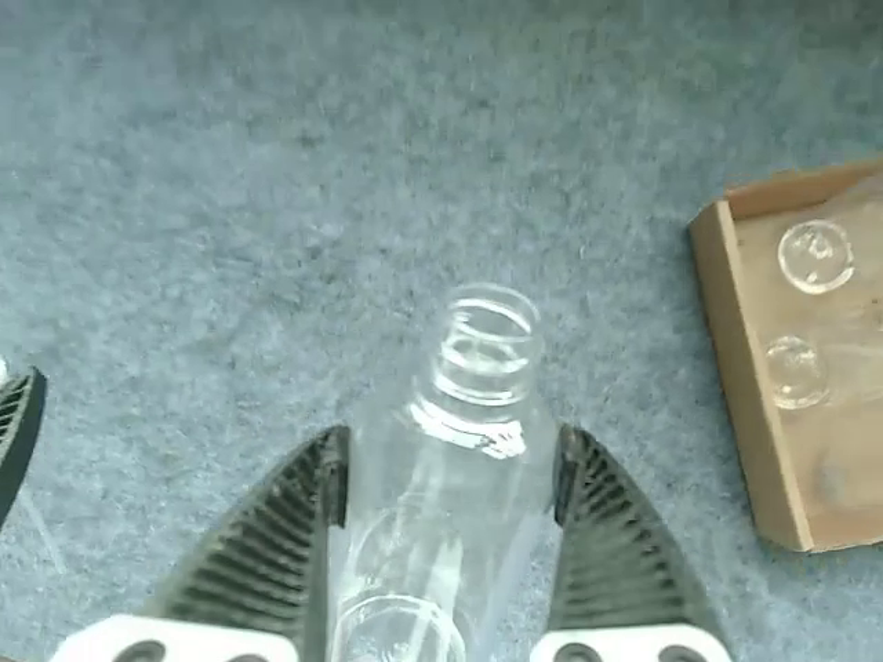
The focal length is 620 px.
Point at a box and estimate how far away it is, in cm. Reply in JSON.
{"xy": [810, 461], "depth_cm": 29.7}
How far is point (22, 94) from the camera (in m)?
0.32
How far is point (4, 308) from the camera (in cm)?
31.3
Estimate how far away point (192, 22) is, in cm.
32.2
